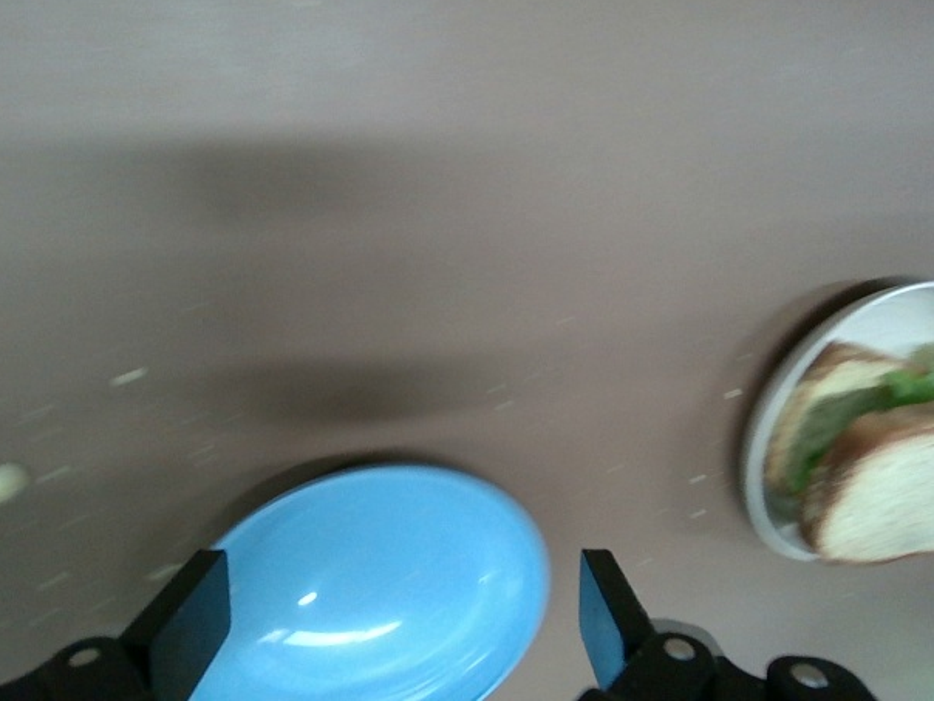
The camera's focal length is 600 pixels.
Relative to the end effector, the blue plate near (385, 579) falls on the left.
Relative to the end effector, the sandwich near (872, 463) falls on the right.
The end-effector-frame vertical offset from the gripper line to the blue plate near (385, 579) comes out to nine centimetres down.
